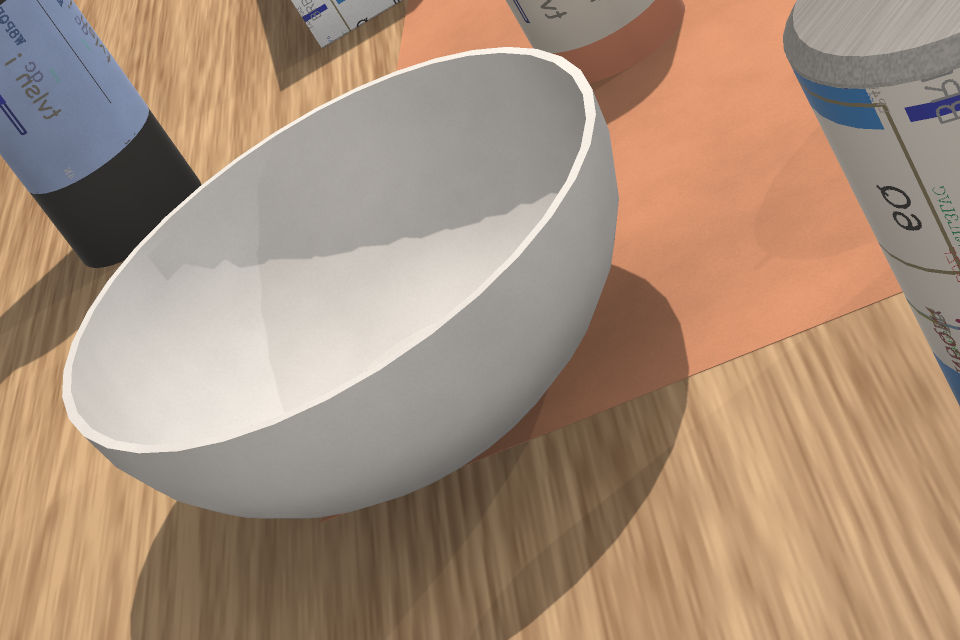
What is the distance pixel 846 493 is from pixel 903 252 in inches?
2.76

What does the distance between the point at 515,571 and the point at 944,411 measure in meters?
0.117

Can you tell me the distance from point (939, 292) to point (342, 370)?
0.245m

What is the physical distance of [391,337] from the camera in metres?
0.615

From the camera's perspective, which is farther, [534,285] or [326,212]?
[326,212]

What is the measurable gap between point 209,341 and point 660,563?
0.201m

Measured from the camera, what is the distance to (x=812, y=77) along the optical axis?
0.396 meters

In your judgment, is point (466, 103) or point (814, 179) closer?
point (814, 179)

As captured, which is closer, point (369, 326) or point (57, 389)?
point (369, 326)

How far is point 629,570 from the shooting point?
1.561 feet

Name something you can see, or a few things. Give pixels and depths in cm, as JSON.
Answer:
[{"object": "bowl", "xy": [353, 289], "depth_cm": 62.9}]

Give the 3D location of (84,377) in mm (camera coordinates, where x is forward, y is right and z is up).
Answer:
(569, -117, -17)

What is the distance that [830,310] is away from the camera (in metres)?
0.517

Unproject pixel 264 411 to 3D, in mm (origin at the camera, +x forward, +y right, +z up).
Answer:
(604, -68, -29)

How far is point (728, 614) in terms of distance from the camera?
1.463 feet

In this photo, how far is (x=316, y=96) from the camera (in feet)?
2.696

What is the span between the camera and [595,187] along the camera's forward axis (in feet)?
1.676

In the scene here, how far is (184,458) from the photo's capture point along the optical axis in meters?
0.496
